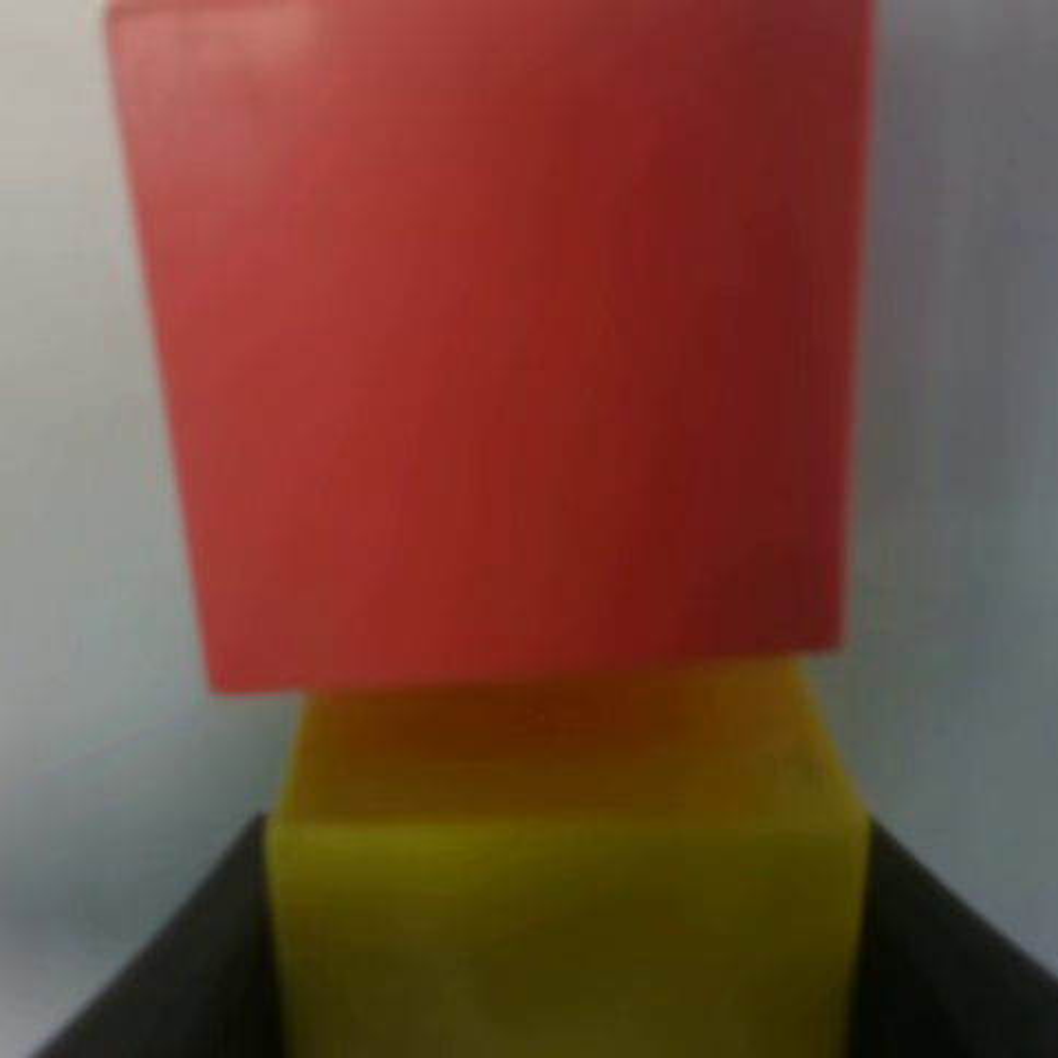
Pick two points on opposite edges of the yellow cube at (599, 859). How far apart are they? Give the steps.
Real span ≈ 4.1 cm
Edges: (267, 859), (865, 859)
Span in pixels = 865 - 267 = 598 px
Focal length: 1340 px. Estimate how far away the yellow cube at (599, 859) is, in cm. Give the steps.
Distance from the camera = focal length × real span / span in pixels = 1340 × 4.1 / 598 = 9.2 cm
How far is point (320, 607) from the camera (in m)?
0.085
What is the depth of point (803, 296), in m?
0.080
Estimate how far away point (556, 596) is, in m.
0.085
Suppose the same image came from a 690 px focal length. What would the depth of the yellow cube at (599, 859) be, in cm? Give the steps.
Distance from the camera = focal length × real span / span in pixels = 690 × 4.1 / 598 = 4.7 cm
